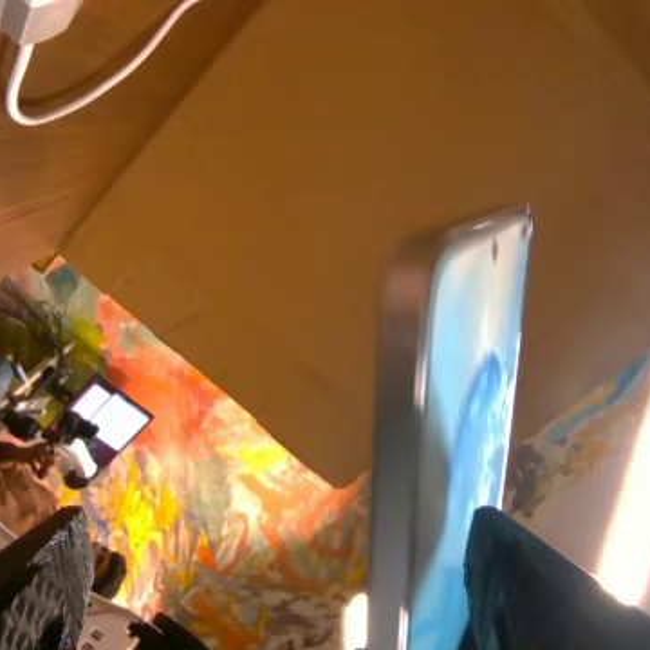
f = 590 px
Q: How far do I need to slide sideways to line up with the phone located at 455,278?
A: right by 1 inch
